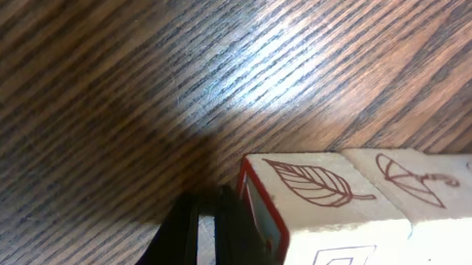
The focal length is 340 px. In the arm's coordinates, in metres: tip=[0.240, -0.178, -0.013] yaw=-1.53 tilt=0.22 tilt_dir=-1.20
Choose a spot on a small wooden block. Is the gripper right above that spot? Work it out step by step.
Small wooden block: pixel (331, 227)
Going straight down, the gripper lands at: (197, 204)
Offset right in the picture ≈ 0.022 m
Offset up in the picture ≈ 0.015 m (measured parallel to the ground, though from here the point appears below the landing spot)
Picture right, in the arm's axes = (cos(yaw), sin(yaw)) = (cos(-1.53), sin(-1.53)) = (0.041, -0.999)
Picture up, in the arm's axes = (-sin(yaw), cos(yaw)) = (0.999, 0.041)
Move = offset right × picture right + offset up × picture up = 0.022 × (0.041, -0.999) + 0.015 × (0.999, 0.041) = (0.016, -0.021) m
Target = tip + move = (0.240, -0.178) + (0.016, -0.021) = (0.256, -0.199) m
Distance to move = √(0.016² + (-0.021)²) = 0.026 m
Lined up (within 0.02 m)? 0.026 ≥ 0.02, so no
